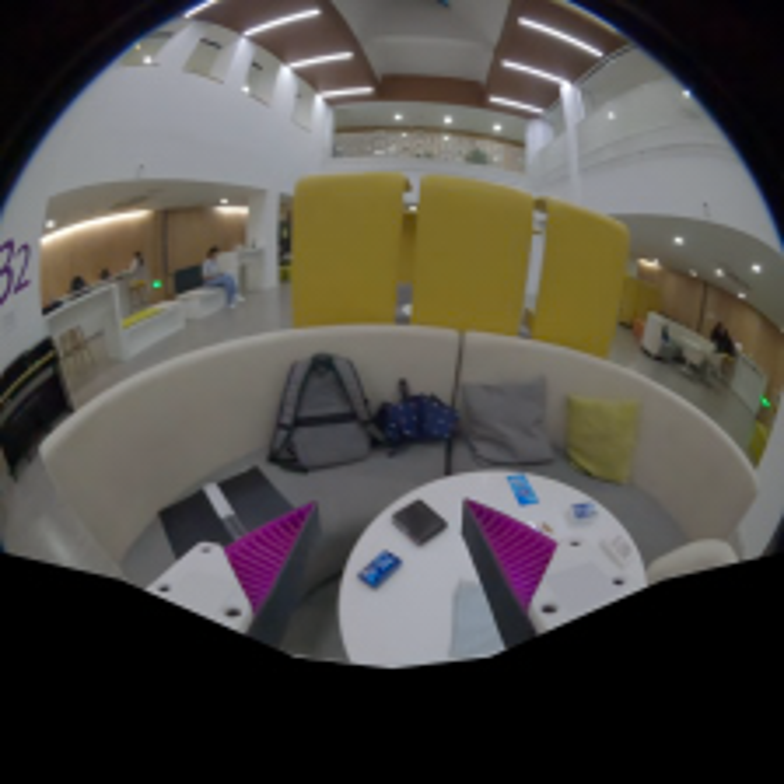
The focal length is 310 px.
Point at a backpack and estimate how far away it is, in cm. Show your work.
Location: (323, 421)
Edge pixels: (308, 360), (328, 463)
Apparent size = √((328 − 308)² + (463 − 360)²) = 105 px
Actual size ≈ 43.8 cm
Depth = focal length × actual size / apparent size = 310 × 43.8 / 105 = 129.3 cm
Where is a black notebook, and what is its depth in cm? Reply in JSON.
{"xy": [418, 519], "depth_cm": 71.7}
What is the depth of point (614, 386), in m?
1.224
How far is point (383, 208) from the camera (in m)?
1.251
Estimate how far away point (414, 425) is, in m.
1.337
